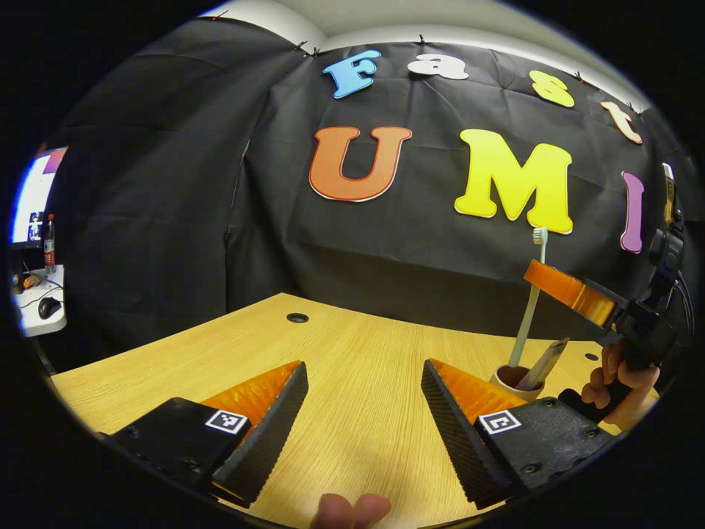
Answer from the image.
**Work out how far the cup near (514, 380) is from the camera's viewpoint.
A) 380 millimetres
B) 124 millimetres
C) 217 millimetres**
C

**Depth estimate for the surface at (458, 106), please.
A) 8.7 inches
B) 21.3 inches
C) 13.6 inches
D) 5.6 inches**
B

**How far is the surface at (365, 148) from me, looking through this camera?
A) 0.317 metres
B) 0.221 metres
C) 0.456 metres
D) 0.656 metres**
D

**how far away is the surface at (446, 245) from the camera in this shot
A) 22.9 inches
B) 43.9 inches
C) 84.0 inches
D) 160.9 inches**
A

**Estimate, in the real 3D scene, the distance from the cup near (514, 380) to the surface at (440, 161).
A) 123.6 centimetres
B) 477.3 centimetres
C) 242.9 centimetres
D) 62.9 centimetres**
D

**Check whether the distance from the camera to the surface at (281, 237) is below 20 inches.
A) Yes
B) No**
B

